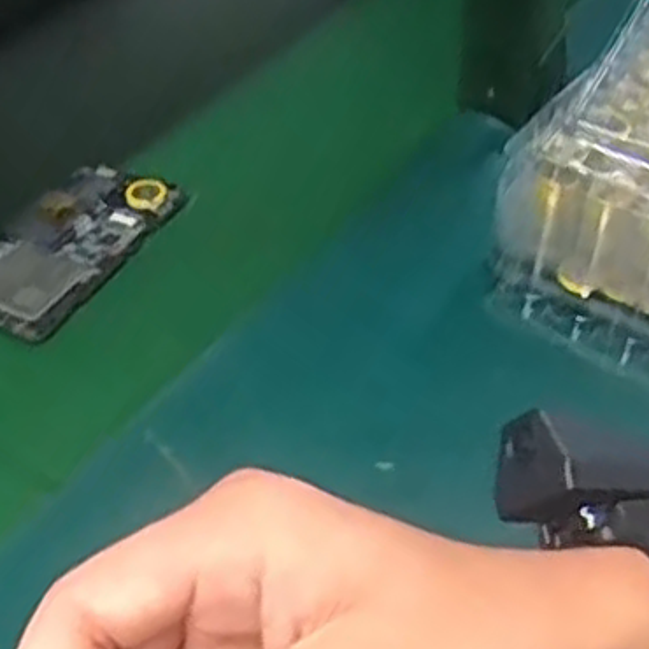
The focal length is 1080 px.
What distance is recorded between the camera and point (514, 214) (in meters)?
0.479

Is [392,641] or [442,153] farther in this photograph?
[442,153]

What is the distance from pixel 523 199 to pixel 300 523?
256mm

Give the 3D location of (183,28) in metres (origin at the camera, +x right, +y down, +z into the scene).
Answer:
(-0.130, -0.275, 1.050)

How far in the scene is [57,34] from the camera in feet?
3.502

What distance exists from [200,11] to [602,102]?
24.69 inches

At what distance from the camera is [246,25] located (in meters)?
1.035

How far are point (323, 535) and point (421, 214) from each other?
0.308 m

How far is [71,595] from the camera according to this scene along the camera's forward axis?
0.801 feet

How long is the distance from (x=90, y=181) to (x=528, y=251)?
24.0 cm

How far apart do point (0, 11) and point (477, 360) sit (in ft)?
2.434

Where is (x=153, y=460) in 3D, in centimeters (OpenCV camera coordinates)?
(-6.9, 5.6, 44.4)

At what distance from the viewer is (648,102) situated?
0.486 meters

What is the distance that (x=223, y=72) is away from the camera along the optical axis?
1.080 meters

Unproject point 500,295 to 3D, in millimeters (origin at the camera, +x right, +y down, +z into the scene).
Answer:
(83, -13, 506)

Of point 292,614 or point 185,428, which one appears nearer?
point 292,614

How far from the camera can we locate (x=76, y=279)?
53.4 cm

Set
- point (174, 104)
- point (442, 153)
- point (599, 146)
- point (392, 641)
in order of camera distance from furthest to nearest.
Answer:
point (174, 104)
point (442, 153)
point (599, 146)
point (392, 641)

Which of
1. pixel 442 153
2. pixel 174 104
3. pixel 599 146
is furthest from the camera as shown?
pixel 174 104

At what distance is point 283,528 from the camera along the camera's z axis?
251 millimetres

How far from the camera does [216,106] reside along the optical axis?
1106 millimetres

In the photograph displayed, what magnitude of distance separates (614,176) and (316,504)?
249 millimetres
